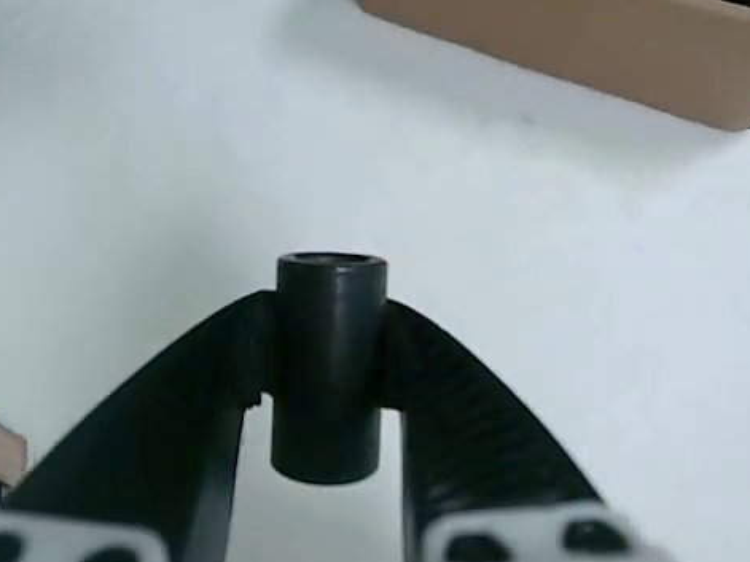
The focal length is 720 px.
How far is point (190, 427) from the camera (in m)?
0.10
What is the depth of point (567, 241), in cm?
29.6
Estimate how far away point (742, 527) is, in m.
0.24
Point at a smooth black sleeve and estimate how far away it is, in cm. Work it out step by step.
Location: (328, 384)
Opposite edges: (280, 367), (374, 370)
Apparent size = √((374 - 280)² + (370 - 367)²) = 94 px
True size ≈ 1.7 cm
Distance from the camera = focal length · true size / apparent size = 720 · 1.7 / 94 = 13.0 cm
